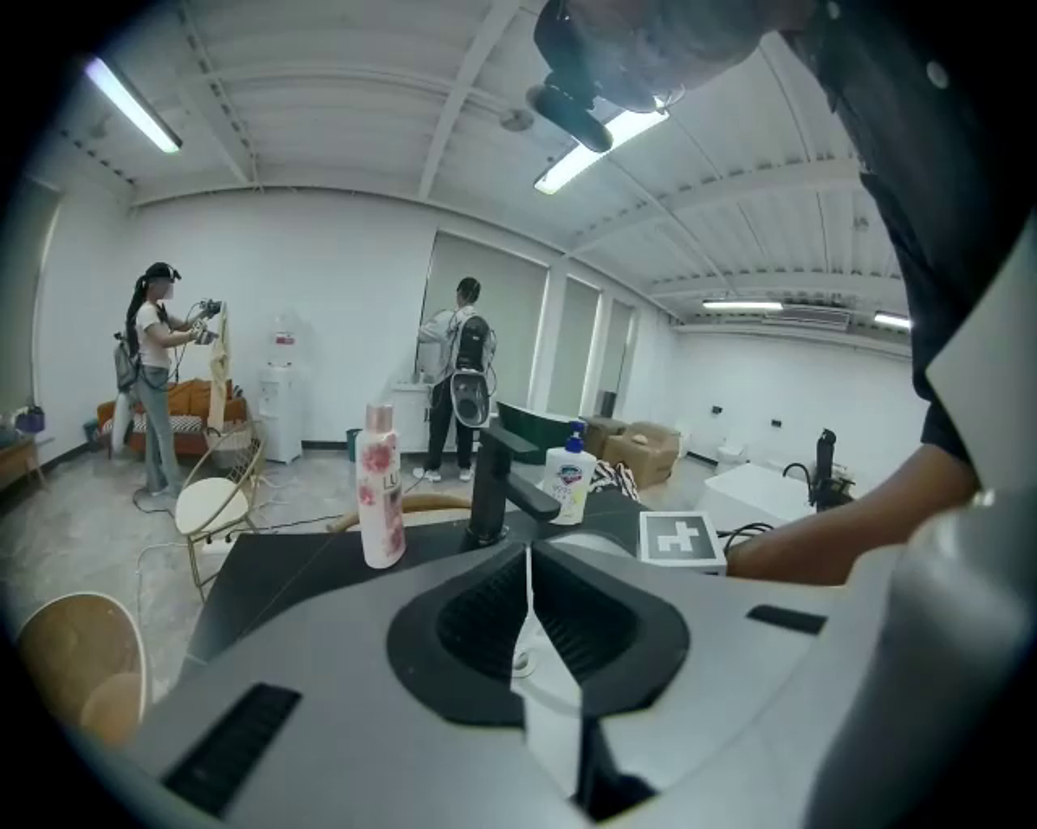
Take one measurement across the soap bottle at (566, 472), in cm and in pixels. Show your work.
Actual size ≈ 7.9 cm
Edge pixels: (547, 469), (590, 476)
Apparent size = sqrt((590 - 547)^2 + (476 - 469)^2) = 44 px
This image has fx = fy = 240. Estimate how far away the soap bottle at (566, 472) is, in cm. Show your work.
Distance from the camera = focal length * actual size / apparent size = 240 * 7.9 / 44 = 43.1 cm
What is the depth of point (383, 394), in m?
2.379
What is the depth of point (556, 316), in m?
3.158
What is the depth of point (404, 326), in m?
2.341
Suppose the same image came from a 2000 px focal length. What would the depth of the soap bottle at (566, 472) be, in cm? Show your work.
Distance from the camera = focal length * actual size / apparent size = 2000 * 7.9 / 44 = 359.1 cm
